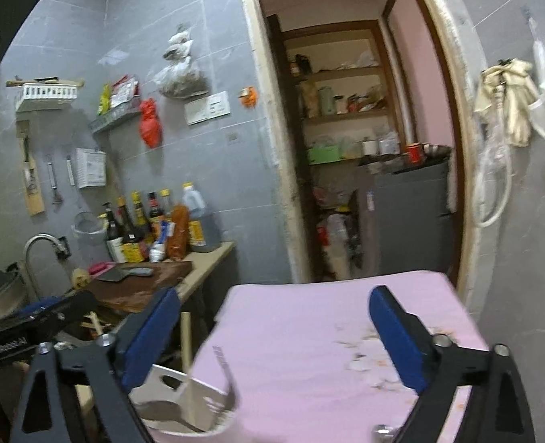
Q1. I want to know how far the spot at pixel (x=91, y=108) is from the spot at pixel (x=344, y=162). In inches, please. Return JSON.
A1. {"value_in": 71.0}

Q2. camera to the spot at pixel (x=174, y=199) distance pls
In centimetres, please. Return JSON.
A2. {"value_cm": 92.4}

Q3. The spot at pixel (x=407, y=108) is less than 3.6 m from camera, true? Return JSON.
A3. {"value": true}

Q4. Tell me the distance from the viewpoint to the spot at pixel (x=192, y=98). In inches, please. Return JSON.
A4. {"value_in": 30.7}

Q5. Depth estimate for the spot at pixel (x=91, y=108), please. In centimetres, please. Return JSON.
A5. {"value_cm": 79.6}

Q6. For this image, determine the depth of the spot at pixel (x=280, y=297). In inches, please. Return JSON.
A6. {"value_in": 20.0}

